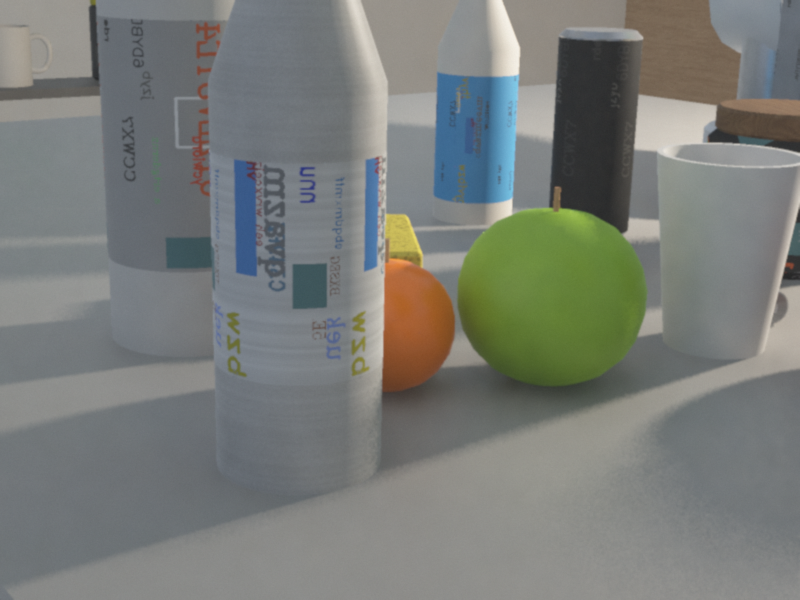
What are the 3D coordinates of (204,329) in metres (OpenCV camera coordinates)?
(-0.089, 0.013, 0.544)

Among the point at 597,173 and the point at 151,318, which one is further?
the point at 597,173

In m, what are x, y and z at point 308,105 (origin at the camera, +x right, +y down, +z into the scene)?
(-0.029, -0.061, 0.374)

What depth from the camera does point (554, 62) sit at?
4.460 meters

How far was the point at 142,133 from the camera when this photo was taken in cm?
51.9

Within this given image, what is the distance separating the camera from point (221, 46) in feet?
1.276

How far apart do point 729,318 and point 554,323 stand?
114 mm

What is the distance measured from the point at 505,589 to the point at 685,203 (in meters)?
0.248

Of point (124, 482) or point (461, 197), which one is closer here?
point (124, 482)

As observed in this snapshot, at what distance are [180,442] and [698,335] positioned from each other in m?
0.249

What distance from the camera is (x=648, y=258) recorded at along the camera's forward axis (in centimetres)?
74.1

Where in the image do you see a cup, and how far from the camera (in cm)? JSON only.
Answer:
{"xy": [723, 243], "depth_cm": 53.8}

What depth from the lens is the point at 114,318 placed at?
56.1 centimetres

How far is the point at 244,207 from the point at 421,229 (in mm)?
422

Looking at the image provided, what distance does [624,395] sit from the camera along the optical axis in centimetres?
51.1

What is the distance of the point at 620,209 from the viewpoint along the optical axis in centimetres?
77.5

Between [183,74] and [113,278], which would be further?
[113,278]

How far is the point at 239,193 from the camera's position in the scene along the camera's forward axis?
38.7cm
